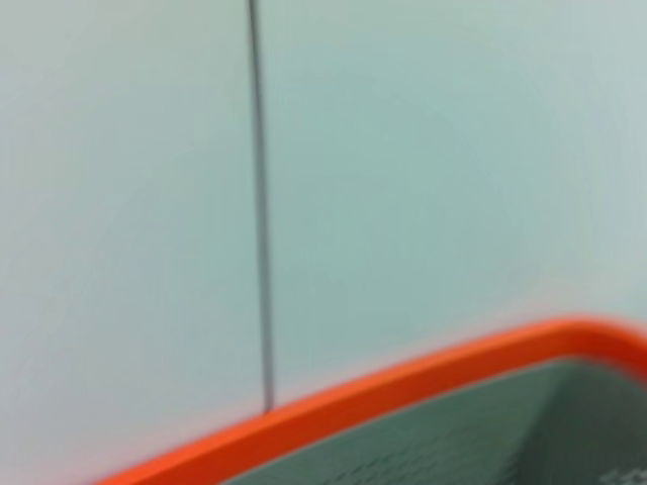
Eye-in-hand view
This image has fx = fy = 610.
<question>The surface at <438, 432> and the surface at <546, 193>: distance (cm)? Just the number.</question>
<answer>15.3</answer>
<question>Tell which is farther away: the surface at <81, 345> or the surface at <546, 193>.</question>
<answer>surface at <546, 193></answer>
<question>Of the surface at <210, 181> and the surface at <292, 407>, which is a longer way from the camera?</question>
<answer>surface at <292, 407></answer>
<question>Check whether the distance from the camera to the surface at <438, 432> exceeds 53 cm.</question>
<answer>no</answer>
<question>The surface at <189, 93> nearer to the lens than the surface at <574, 333>?</question>
<answer>yes</answer>
<question>Could you tell me how far apart the surface at <574, 333> and the surface at <189, 93> really are (cm)? Just the number.</question>
<answer>27.3</answer>
<question>how far apart the surface at <210, 181> and the surface at <81, 345>
[cm] Just the number.</question>
<answer>8.5</answer>
